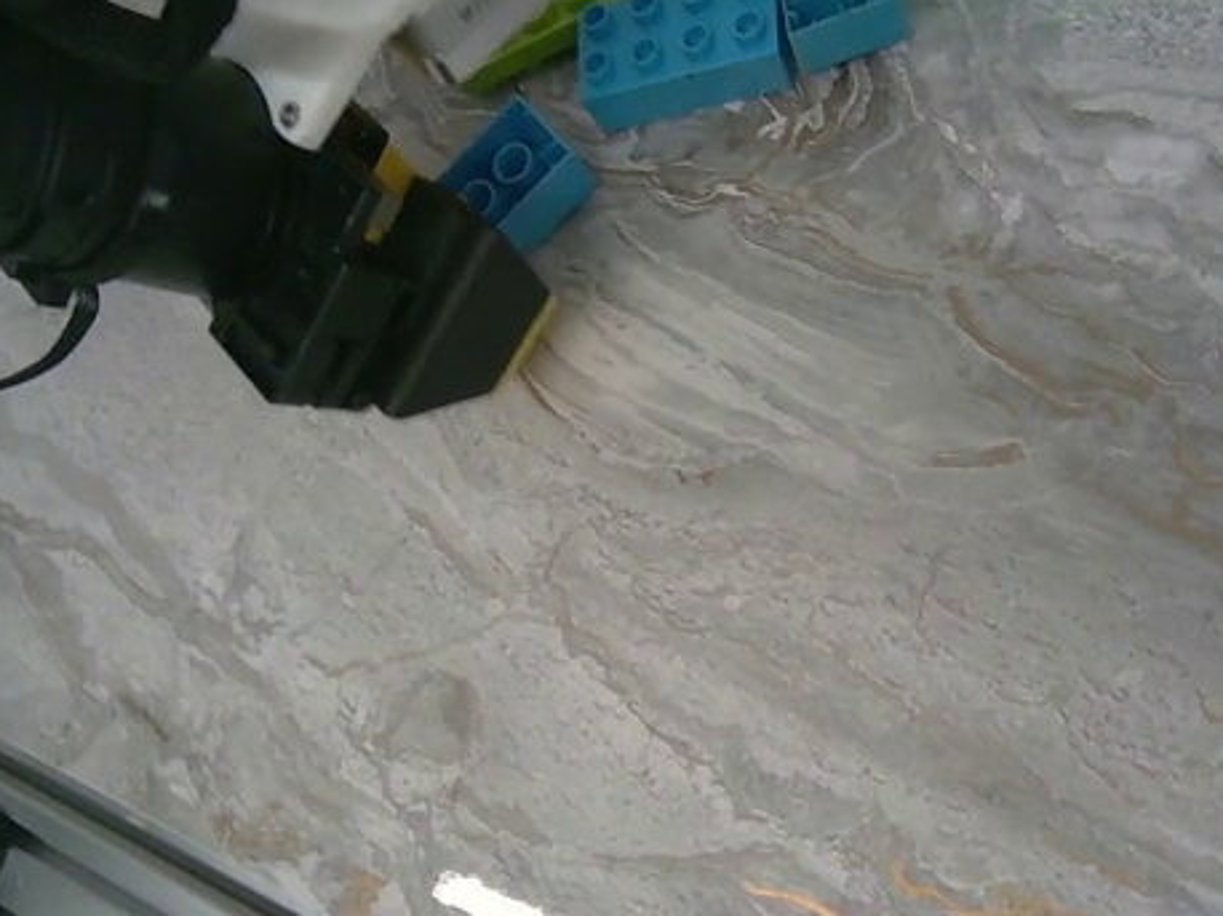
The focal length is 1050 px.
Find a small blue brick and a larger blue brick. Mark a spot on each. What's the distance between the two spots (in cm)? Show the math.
Small blue brick: pixel (519, 174), depth: about 32.1 cm
Larger blue brick: pixel (668, 49), depth: about 31.3 cm
Gap across the image: about 5.8 cm
Depth gap = 32.1 - 31.3 = 0.8 cm
Total distance = sqrt(gap across the image^2 + depth gap^2) = sqrt(5.8^2 + 0.8^2) = 5.9 cm
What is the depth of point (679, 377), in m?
0.318
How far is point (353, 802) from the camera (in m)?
0.337
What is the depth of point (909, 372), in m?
0.294
